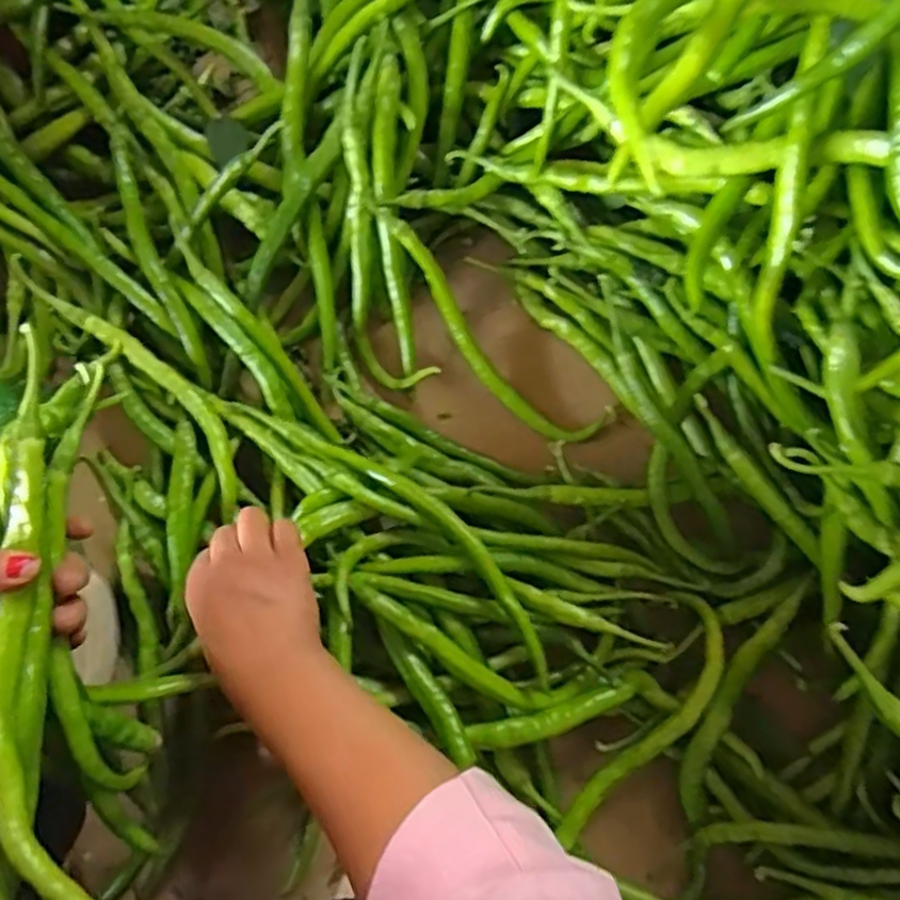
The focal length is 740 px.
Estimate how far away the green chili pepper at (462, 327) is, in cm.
58.2
